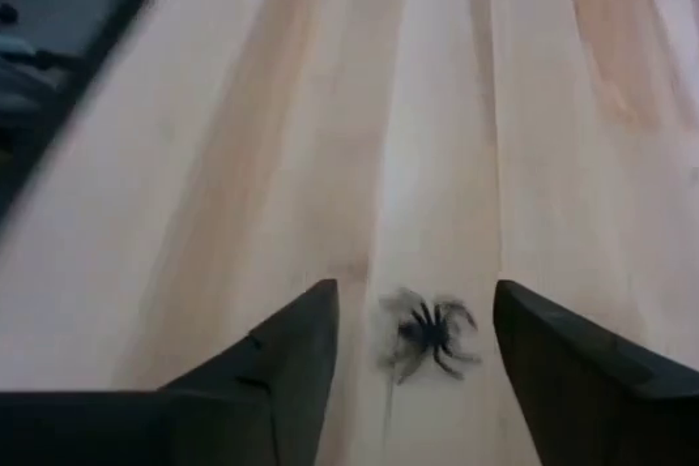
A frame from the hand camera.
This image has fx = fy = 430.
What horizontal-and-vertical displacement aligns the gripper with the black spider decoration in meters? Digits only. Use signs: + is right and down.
+0.003, +0.022
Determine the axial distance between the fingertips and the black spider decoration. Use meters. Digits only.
0.022
